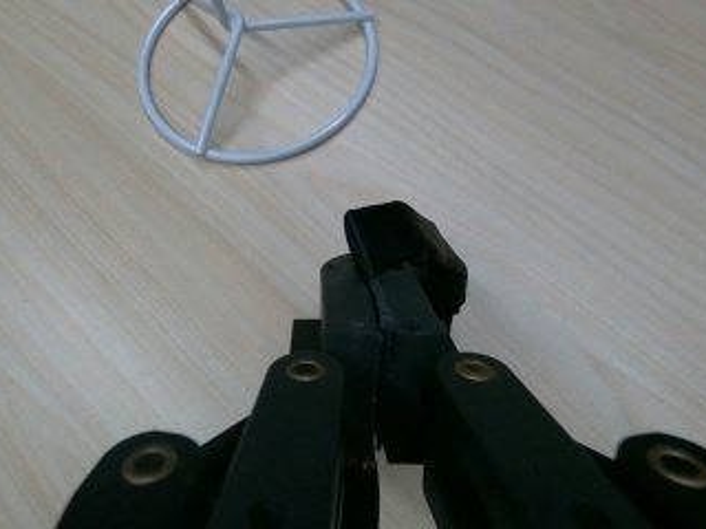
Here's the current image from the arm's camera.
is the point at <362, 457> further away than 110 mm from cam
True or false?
False.
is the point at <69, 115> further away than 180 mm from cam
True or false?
True.
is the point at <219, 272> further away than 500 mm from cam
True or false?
False.
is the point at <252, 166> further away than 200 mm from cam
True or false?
True.
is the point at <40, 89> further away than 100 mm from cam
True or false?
True.
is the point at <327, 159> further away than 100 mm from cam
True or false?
True.
